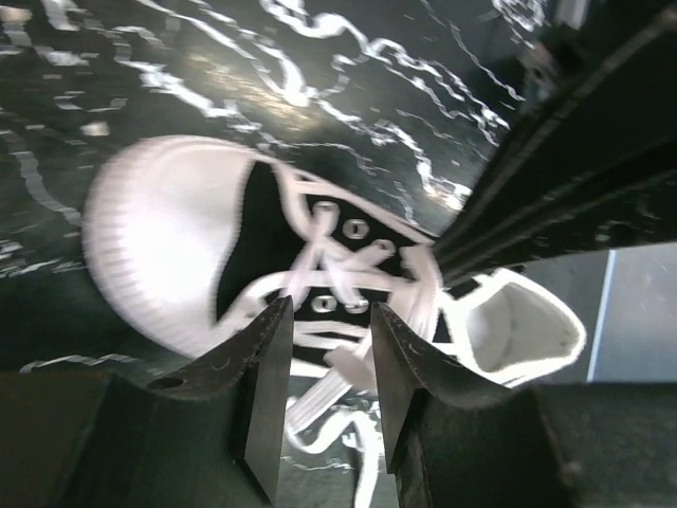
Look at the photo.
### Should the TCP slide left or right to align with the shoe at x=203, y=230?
Left.

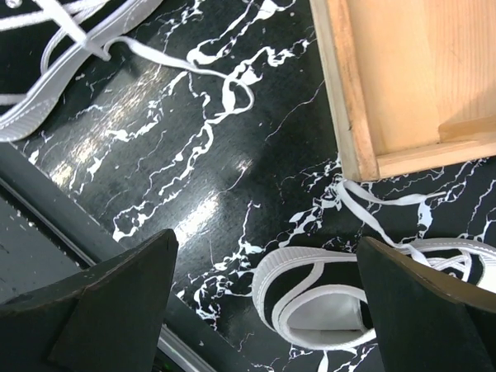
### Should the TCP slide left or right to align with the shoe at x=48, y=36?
Left.

